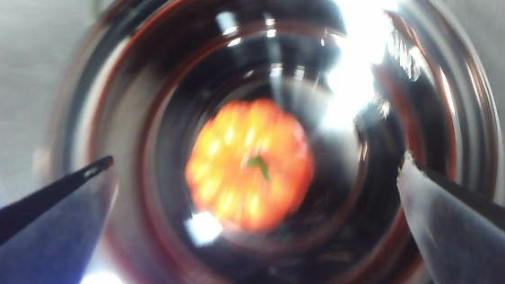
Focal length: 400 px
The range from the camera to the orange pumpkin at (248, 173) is 23 centimetres.
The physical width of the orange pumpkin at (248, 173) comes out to 7 centimetres.
